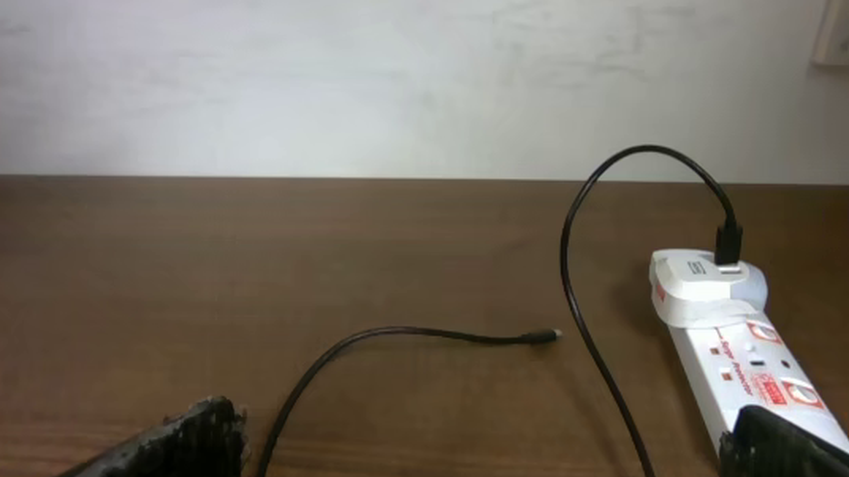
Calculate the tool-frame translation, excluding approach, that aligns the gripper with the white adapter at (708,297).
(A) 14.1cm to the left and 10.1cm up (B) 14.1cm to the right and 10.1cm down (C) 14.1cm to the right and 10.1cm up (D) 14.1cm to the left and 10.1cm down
B
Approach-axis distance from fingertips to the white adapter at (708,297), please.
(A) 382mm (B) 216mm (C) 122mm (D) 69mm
B
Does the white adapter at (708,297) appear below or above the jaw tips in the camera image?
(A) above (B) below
A
